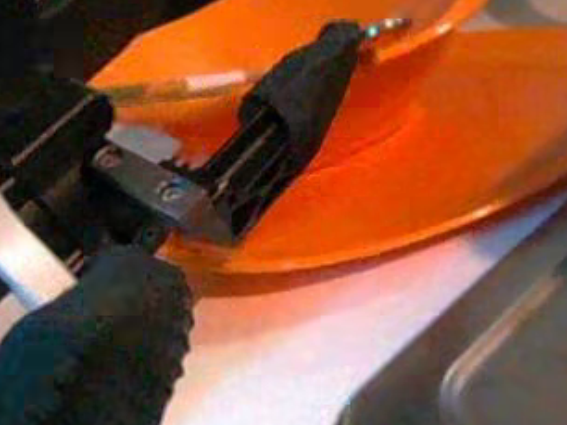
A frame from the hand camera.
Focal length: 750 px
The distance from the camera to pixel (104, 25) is 22.6 cm.
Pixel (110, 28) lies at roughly 22.8 cm from the camera.
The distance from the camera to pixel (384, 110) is 29.2 cm.
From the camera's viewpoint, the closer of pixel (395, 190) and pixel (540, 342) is pixel (540, 342).
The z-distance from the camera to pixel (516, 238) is 24.1 cm.
